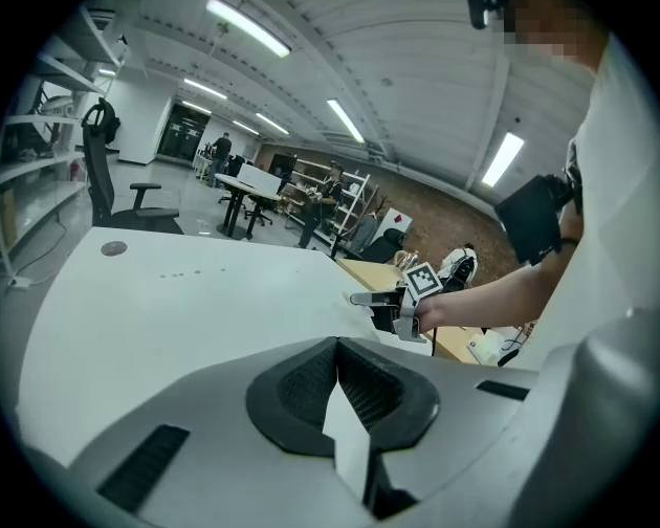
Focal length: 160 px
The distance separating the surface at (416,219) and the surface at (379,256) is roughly 2.58 metres.
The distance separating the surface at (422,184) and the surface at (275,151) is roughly 5.00 metres.
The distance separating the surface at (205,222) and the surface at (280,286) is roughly 2.51 metres.
